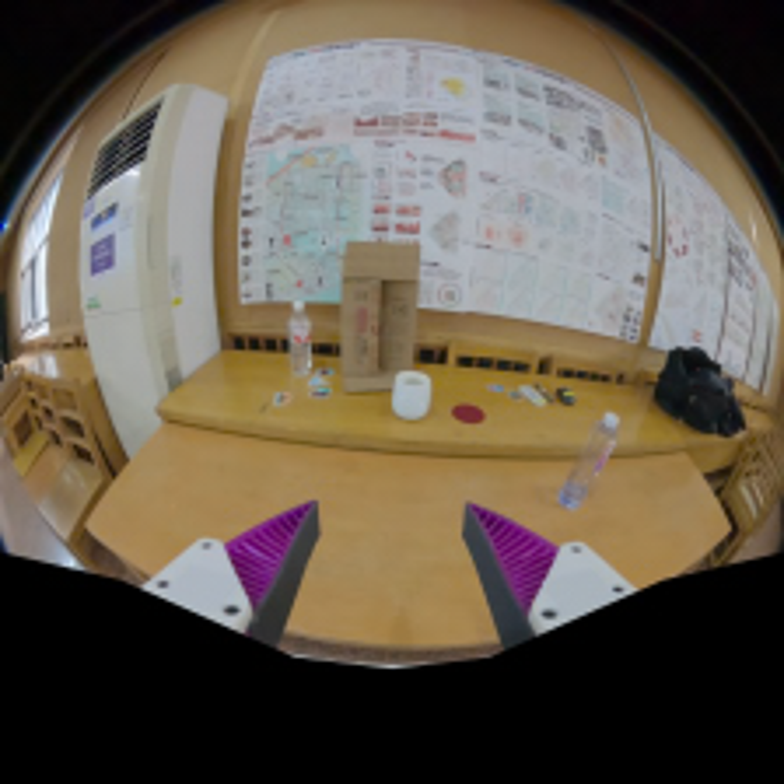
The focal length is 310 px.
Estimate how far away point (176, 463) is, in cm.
59.1
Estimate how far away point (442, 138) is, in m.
0.742
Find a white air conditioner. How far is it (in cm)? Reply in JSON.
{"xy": [148, 288], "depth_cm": 60.9}
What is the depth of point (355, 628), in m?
0.342
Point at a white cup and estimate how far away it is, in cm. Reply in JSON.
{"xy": [411, 390], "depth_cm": 70.4}
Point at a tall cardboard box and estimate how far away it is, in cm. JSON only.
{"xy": [379, 299], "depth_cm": 82.1}
